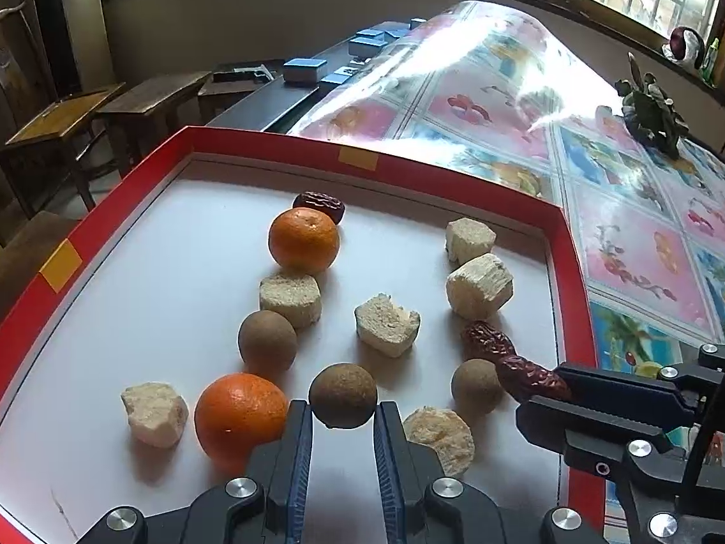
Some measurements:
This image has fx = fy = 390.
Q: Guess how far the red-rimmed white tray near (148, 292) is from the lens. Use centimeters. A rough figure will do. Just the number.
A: 19
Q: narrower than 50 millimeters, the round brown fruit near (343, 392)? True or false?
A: True.
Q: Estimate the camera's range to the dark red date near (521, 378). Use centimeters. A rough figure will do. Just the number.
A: 13
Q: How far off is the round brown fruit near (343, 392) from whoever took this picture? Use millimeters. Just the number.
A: 117
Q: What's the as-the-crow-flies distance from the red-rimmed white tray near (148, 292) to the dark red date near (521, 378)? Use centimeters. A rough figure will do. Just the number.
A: 18
